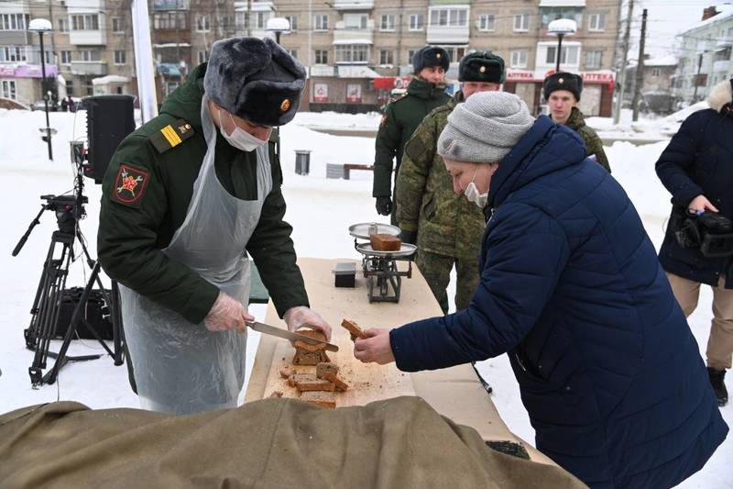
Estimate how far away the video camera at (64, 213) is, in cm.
392.2
